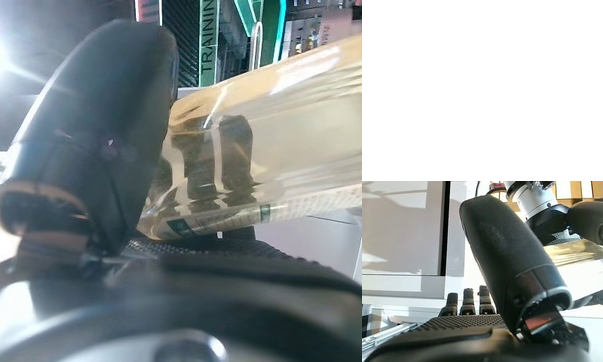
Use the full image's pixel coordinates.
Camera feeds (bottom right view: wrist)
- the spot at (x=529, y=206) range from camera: 18 cm.
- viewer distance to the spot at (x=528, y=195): 18 cm.
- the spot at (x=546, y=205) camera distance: 17 cm.
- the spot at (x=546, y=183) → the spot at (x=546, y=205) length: 3 cm.
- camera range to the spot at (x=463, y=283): 25 cm.
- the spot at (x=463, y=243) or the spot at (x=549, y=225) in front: The spot at (x=549, y=225).
